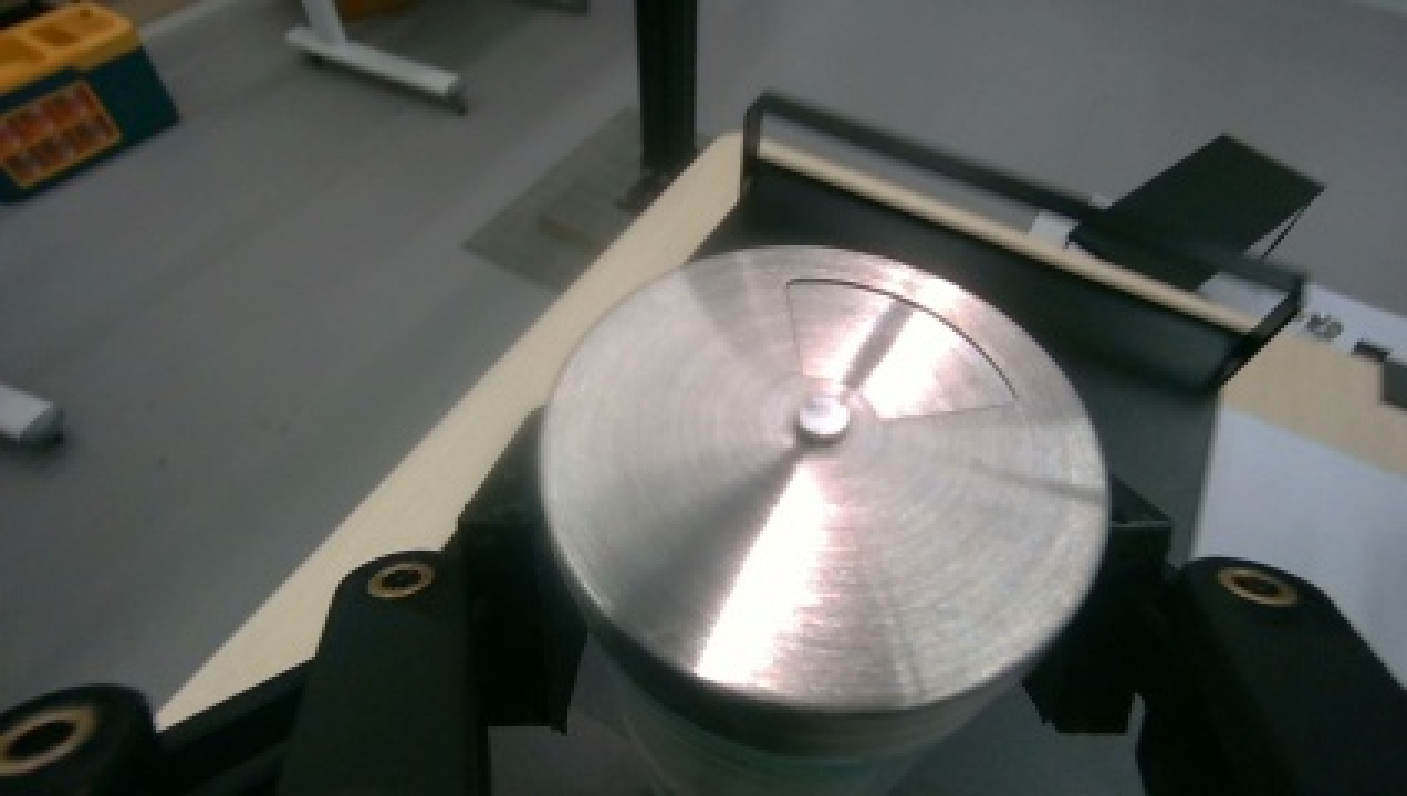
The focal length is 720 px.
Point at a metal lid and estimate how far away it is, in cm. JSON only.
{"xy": [827, 502], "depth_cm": 7.0}
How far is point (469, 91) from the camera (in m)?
1.933
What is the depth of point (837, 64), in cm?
201.5
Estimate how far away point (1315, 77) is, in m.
2.064
